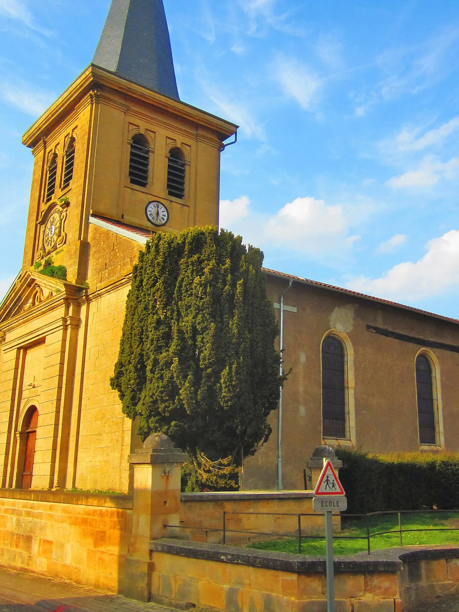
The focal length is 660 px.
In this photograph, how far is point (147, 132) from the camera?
22.1 meters

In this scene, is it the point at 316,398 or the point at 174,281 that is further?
the point at 316,398

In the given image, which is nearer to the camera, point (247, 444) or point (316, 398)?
point (247, 444)

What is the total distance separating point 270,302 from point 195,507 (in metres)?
4.76

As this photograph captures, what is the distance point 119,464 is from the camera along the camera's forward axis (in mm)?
14948

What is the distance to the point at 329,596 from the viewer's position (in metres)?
7.02

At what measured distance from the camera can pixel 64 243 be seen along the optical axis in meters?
20.5

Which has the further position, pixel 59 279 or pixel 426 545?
pixel 59 279

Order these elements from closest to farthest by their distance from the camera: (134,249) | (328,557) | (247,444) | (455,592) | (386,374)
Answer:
1. (328,557)
2. (455,592)
3. (247,444)
4. (134,249)
5. (386,374)

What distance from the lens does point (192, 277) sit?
13177mm

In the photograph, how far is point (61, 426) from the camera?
1780 centimetres

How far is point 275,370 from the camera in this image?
43.3 feet

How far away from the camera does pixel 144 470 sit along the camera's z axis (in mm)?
9824

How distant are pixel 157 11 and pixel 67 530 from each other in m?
20.8

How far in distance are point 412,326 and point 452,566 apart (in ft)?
45.3

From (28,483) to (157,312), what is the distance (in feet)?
30.6

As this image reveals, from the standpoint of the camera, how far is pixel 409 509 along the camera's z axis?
16459 millimetres

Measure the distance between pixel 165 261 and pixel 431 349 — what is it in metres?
12.3

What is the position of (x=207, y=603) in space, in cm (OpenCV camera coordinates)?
(-26, 364, 825)

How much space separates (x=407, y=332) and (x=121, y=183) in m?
10.5

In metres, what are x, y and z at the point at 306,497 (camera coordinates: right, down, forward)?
(1.40, 3.48, 12.06)

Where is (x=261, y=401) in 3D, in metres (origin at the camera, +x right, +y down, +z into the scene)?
(0.64, 1.89, 13.06)

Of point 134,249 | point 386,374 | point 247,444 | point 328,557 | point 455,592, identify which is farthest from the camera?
point 386,374
